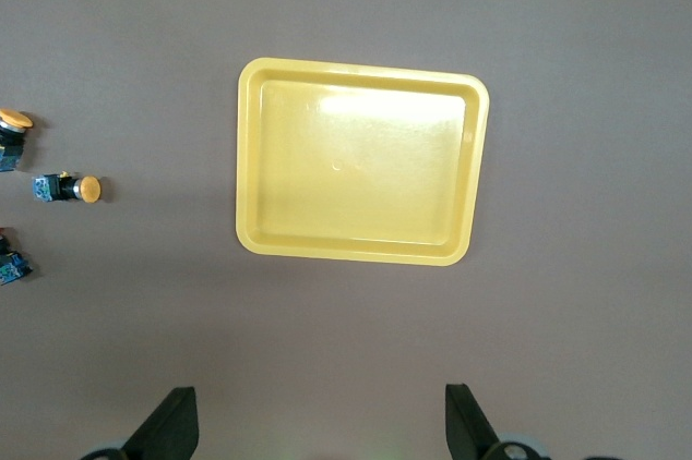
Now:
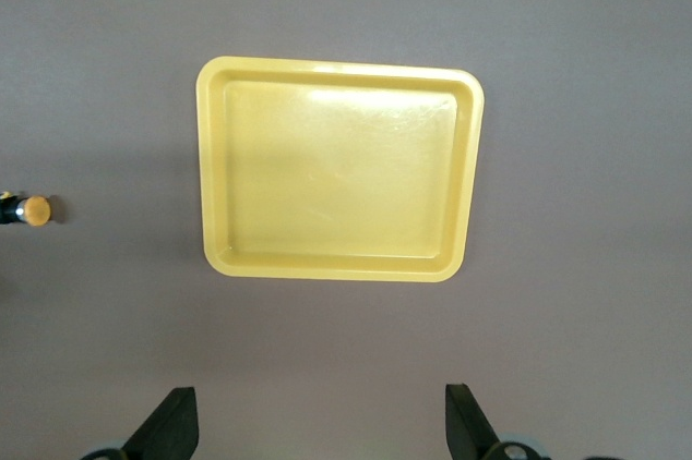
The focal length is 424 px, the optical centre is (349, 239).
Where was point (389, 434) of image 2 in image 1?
[396, 415]
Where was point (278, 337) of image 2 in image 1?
[297, 315]
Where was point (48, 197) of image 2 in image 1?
[99, 178]
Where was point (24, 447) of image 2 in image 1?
[56, 413]
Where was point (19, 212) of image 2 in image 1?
[75, 189]
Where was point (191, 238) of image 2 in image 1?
[223, 219]
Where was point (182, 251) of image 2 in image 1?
[215, 231]
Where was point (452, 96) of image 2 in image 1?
[461, 99]
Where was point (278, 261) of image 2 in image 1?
[301, 242]
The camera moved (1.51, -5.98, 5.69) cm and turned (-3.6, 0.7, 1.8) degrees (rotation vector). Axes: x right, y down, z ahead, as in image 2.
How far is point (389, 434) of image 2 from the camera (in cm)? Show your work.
Match in image 1: (396, 415)
Lens distortion: small
Corrected for the turn = (396, 415) rotated by (3.6, -0.7, -1.8) degrees = (395, 383)
Parallax in y = 383 - 434 = -51 px
Pixels from centre = 383 - 239 = 144 px
Depth = (focal length · move down - pixels from centre · move ahead) / parallax = (424 · (-5.98) - 144 · 5.69) / (-51) = (-2535.52 - 819.36) / (-51) = -3354.88 / (-51) = 65.8 cm
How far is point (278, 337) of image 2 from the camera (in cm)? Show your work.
Match in image 1: (297, 315)
Lens distortion: small
Corrected for the turn = (297, 315) rotated by (3.6, -0.7, -1.8) degrees = (294, 290)
Parallax in y = 290 - 337 = -47 px
Pixels from centre = 290 - 239 = 51 px
Depth = (focal length · move down - pixels from centre · move ahead) / parallax = (424 · (-5.98) - 51 · 5.69) / (-47) = (-2535.52 - 290.19) / (-47) = -2825.71 / (-47) = 60.1 cm
